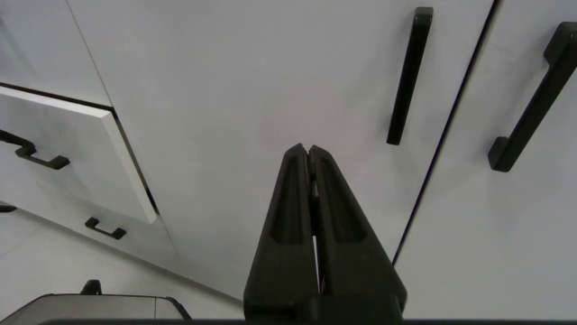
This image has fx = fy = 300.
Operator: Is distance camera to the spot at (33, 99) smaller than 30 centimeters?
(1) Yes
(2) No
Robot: (2) No
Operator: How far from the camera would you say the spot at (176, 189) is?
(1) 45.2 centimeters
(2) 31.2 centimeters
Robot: (1) 45.2 centimeters
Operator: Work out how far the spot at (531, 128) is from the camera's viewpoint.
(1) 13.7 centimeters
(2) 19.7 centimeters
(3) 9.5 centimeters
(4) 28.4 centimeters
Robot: (2) 19.7 centimeters
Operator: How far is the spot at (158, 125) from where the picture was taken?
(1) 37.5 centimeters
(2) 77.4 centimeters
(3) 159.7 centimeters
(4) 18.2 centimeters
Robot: (1) 37.5 centimeters
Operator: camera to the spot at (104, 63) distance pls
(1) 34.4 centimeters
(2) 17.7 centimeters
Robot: (1) 34.4 centimeters
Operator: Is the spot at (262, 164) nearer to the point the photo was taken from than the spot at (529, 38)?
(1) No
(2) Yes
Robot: (1) No
